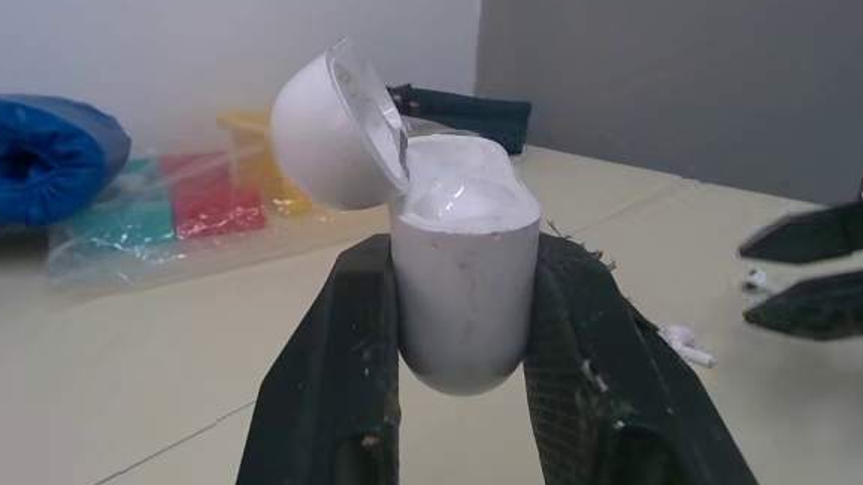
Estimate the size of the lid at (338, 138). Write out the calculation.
Real span ≈ 2.0 cm
Edges: (300, 72), (377, 204)
Span in the image = √((377 − 300)² + (204 − 72)²) = 153 px
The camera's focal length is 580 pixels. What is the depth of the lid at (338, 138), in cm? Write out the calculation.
Depth = focal length × real span / span in the image = 580 × 2.0 / 153 = 7.6 cm
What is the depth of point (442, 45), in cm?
91.5
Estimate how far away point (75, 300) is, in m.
0.362
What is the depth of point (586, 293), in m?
0.072
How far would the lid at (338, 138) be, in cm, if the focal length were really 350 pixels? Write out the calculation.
Depth = focal length × real span / span in the image = 350 × 2.0 / 153 = 4.6 cm
